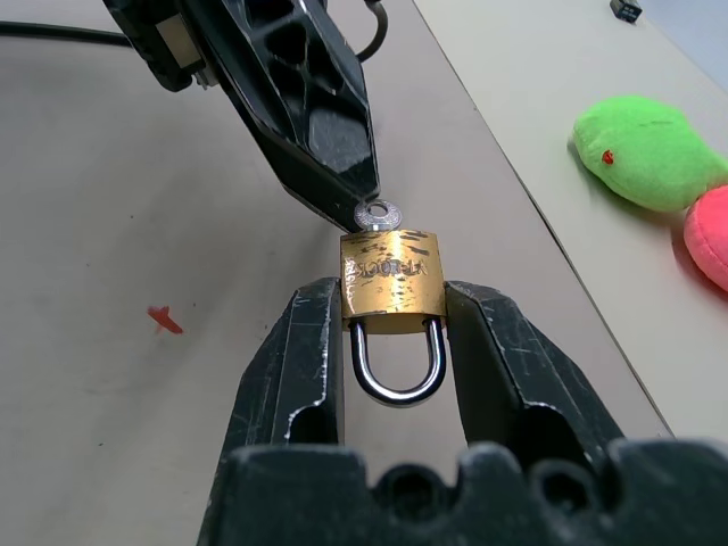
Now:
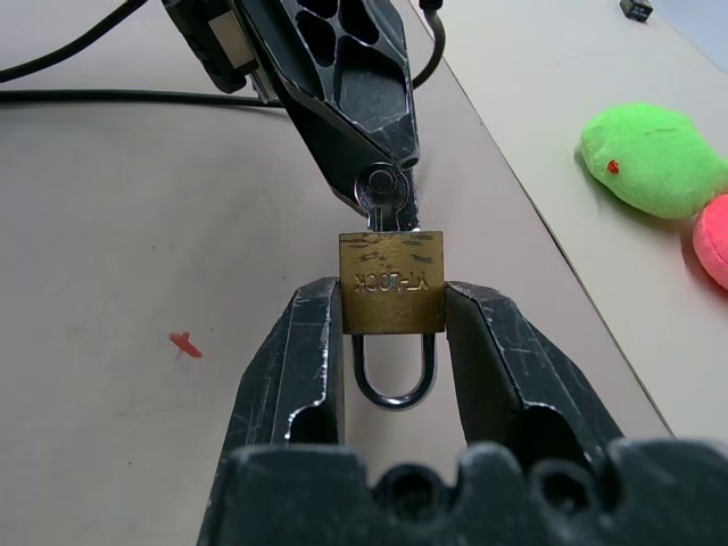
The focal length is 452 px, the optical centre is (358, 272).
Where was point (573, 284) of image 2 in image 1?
[567, 273]
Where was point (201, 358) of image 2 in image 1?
[182, 334]
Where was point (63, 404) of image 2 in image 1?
[26, 378]
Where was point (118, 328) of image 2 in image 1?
[91, 299]
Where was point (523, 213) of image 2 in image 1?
[517, 200]
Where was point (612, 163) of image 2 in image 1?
[607, 153]
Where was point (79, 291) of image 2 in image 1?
[48, 259]
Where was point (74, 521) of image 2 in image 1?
[35, 505]
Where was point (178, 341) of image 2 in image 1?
[156, 316]
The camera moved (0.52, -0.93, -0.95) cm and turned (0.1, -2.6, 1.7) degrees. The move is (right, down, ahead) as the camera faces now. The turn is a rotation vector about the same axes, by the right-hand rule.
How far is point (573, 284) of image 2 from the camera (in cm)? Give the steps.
Same point in image 1: (567, 273)
Lens distortion: small
Corrected for the turn = (567, 273) rotated by (-0.1, 2.6, -1.7) degrees = (592, 267)
Disparity in x = 592 - 573 = 19 px
Pixels from centre = 592 - 358 = 234 px
Depth = (focal length * move right - pixels from centre * move ahead) / disparity = (452 * 0.52 - 234 * (-0.95)) / 19 = (235.04 - (-222.3)) / 19 = 457.34 / 19 = 24.1 cm
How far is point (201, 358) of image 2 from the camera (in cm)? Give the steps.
Same point in image 1: (182, 334)
Lens distortion: small
Corrected for the turn = (182, 334) rotated by (-0.1, 2.6, -1.7) degrees = (207, 339)
Disparity in y = 339 - 358 = -19 px
Pixels from centre = 339 - 272 = 67 px
Depth = (focal length * move down - pixels from centre * move ahead) / disparity = (452 * (-0.93) - 67 * (-0.95)) / (-19) = (-420.36 - (-63.65)) / (-19) = -356.71 / (-19) = 18.8 cm
